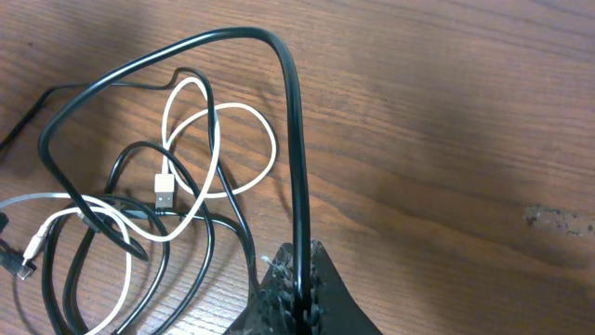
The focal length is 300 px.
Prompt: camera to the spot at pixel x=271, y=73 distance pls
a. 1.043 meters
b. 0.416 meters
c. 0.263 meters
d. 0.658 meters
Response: c

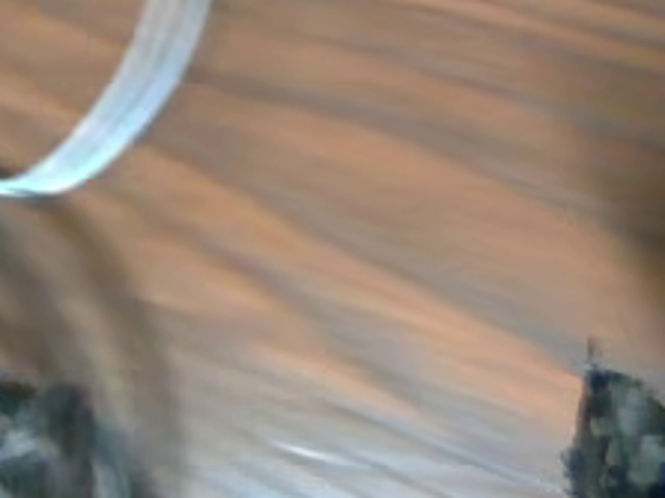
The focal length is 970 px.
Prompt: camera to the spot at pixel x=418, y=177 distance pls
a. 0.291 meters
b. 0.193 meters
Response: b

